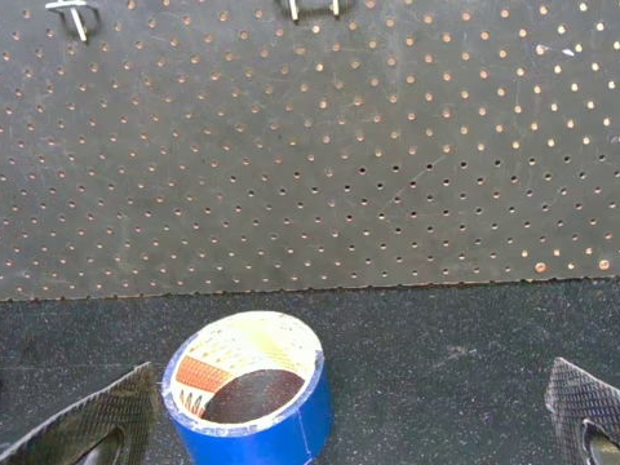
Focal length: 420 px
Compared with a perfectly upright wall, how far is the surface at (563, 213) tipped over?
5°
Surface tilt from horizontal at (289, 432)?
88°
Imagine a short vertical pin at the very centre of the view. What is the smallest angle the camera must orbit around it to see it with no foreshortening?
29°
